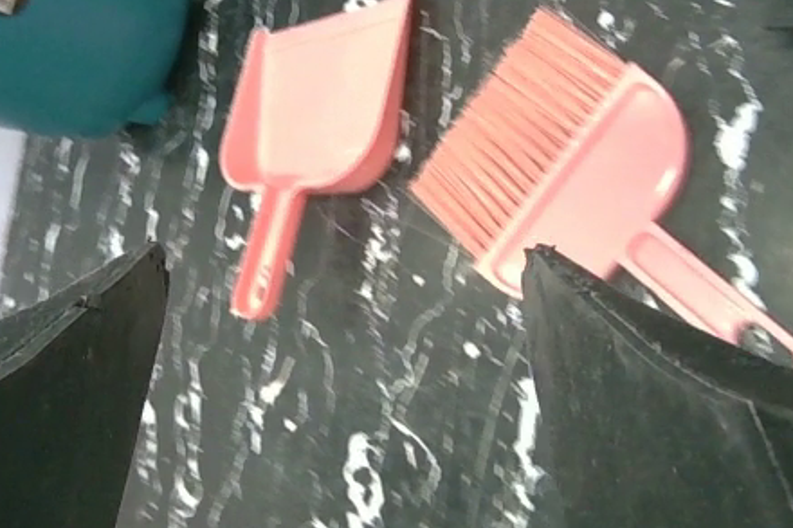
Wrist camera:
From the end effector fingertips to the pink brush at pixel (566,154) it is 207 mm.
